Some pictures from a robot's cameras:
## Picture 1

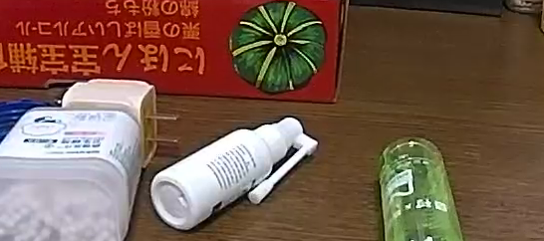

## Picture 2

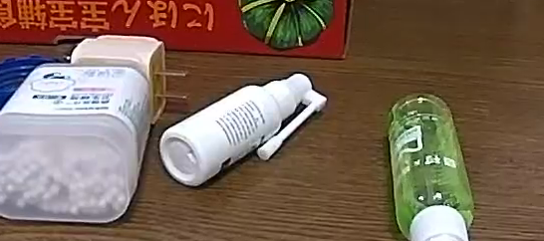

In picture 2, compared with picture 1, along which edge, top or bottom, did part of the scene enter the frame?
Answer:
bottom
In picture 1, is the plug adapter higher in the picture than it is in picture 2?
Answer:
no
